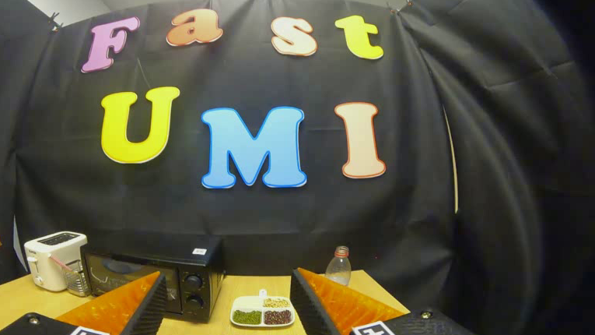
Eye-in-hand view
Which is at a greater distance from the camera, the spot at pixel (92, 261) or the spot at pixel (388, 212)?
spot at pixel (388, 212)
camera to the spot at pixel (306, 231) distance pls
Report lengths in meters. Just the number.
0.895
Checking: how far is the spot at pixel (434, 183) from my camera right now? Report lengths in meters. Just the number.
1.006
